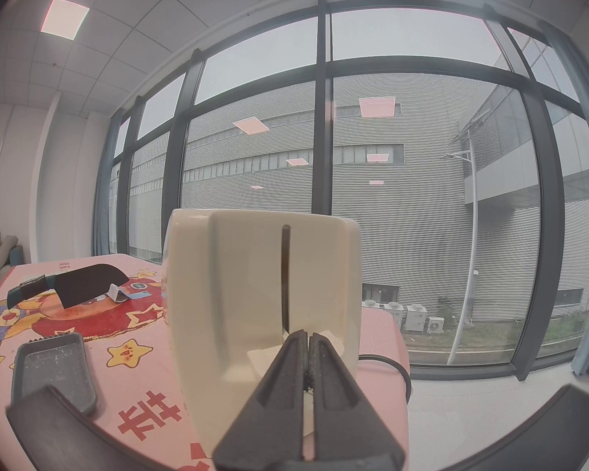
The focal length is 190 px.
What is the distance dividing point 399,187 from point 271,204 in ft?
2.635

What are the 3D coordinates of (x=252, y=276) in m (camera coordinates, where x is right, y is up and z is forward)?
(-0.019, -0.019, 0.085)

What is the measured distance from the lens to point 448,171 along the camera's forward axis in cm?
79.7

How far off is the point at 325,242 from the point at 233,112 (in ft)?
5.851

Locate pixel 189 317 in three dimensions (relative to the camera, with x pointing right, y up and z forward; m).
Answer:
(-0.046, -0.035, 0.073)

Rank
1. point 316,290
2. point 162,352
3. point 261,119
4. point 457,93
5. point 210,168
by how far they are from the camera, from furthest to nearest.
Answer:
point 210,168, point 261,119, point 457,93, point 162,352, point 316,290

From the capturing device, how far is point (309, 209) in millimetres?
1150

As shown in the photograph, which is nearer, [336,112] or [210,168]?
[336,112]

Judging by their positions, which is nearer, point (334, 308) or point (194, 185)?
point (334, 308)

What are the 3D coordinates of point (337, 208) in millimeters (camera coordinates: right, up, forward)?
(240, 151, 1045)

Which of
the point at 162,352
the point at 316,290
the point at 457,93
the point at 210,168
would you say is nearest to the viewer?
the point at 316,290

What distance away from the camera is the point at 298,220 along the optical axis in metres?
0.099

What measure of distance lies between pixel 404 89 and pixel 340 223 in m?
1.320

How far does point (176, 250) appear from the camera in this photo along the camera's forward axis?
0.239ft

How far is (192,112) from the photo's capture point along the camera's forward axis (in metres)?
1.572

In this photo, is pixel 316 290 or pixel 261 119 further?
pixel 261 119

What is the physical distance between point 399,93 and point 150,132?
2.709 meters

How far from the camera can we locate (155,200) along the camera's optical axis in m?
1.910

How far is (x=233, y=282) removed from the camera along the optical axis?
0.270ft

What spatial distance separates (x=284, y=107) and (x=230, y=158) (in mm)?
575

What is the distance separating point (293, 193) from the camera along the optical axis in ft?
3.945

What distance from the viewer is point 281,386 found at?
5.5 centimetres

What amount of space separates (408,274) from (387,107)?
982 mm
